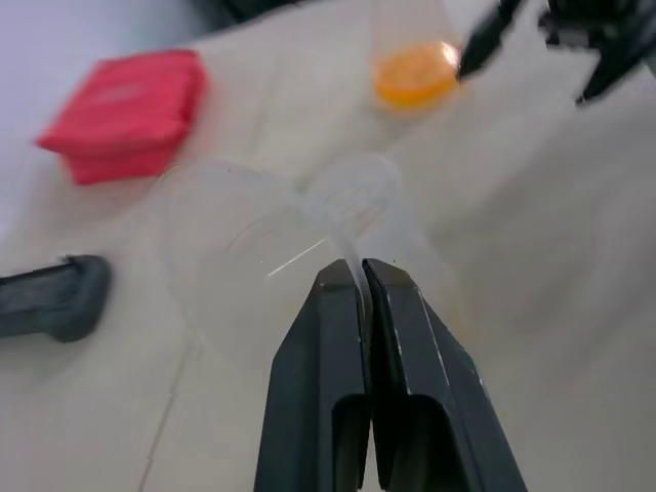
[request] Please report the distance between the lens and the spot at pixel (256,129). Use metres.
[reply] I'd estimate 0.496 m.
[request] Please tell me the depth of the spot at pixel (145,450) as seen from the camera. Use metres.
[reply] I'd estimate 0.288 m.
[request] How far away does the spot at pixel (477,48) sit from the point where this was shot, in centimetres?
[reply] Looks like 27.8 cm.
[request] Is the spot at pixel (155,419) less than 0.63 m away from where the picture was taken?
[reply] yes
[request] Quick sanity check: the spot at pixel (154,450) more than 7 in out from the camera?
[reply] yes
